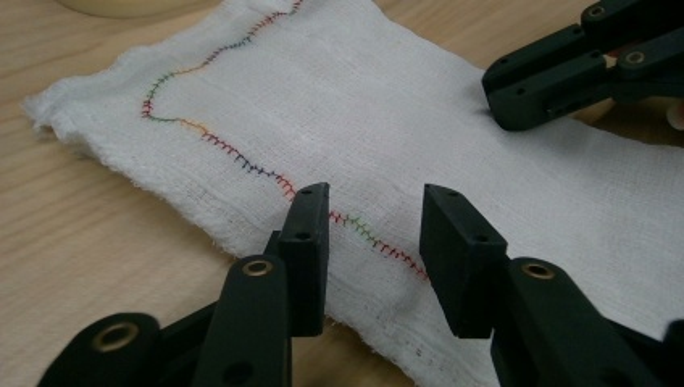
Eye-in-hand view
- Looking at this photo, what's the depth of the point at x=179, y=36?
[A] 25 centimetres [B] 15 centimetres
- B
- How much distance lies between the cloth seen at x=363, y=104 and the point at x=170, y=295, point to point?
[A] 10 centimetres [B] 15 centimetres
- A
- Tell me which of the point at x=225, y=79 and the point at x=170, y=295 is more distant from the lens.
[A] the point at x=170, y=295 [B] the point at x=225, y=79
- B
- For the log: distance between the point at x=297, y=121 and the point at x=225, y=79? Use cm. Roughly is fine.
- 4 centimetres
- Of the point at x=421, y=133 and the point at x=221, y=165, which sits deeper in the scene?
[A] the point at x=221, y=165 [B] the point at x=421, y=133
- B
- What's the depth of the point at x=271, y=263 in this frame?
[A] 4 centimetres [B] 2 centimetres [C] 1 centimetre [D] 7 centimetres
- D
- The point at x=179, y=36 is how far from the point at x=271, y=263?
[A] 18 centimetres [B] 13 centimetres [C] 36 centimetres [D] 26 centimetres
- B
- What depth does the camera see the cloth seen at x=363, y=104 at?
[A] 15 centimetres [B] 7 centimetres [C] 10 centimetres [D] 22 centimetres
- A
